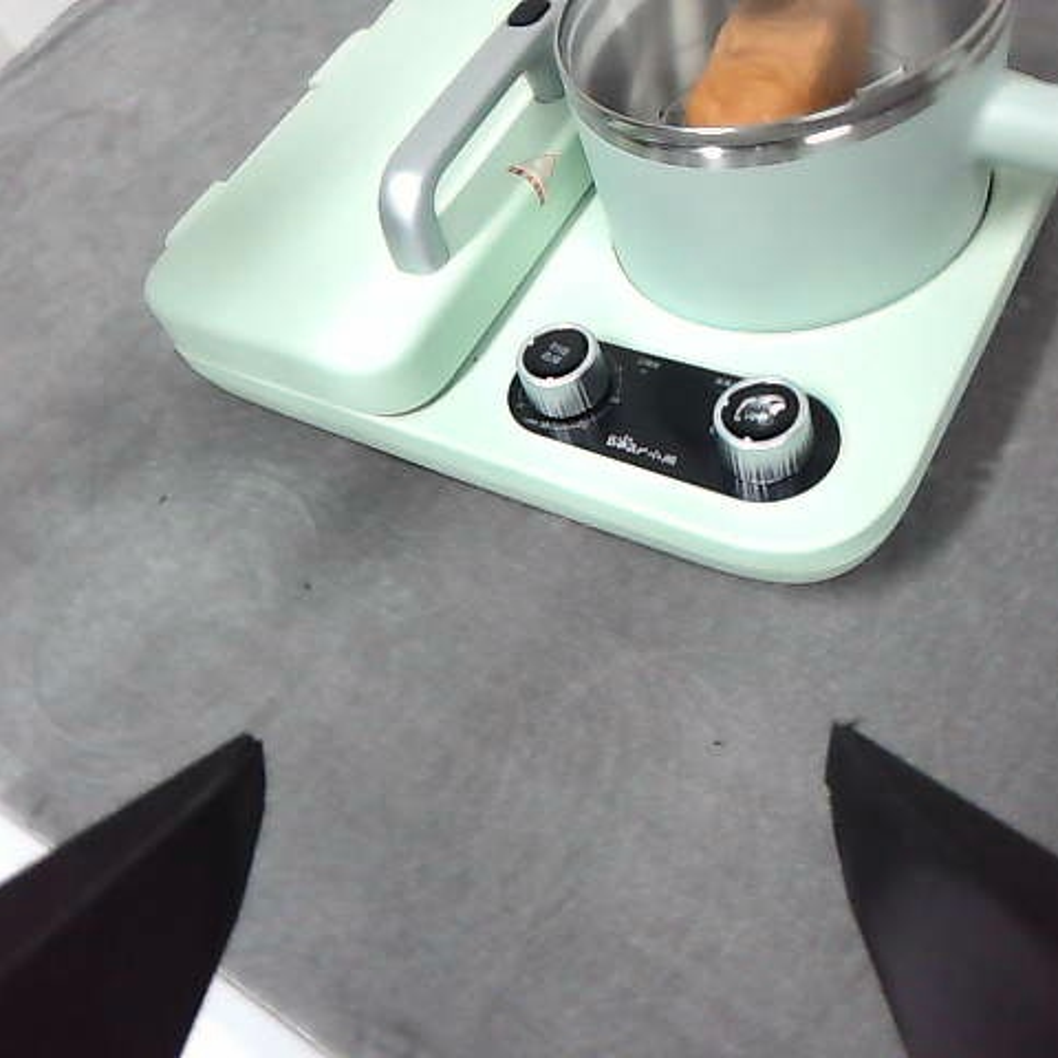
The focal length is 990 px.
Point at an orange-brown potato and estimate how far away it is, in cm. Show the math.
Pixel: (774, 67)
Edges: (706, 63), (867, 63)
Size in pixels = 867 - 706 = 161 px
Physical size ≈ 6.0 cm
Distance from the camera = focal length * physical size / size in pixels = 990 * 6.0 / 161 = 36.9 cm
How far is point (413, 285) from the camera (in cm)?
40.6
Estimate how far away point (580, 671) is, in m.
0.390
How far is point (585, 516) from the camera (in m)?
0.388
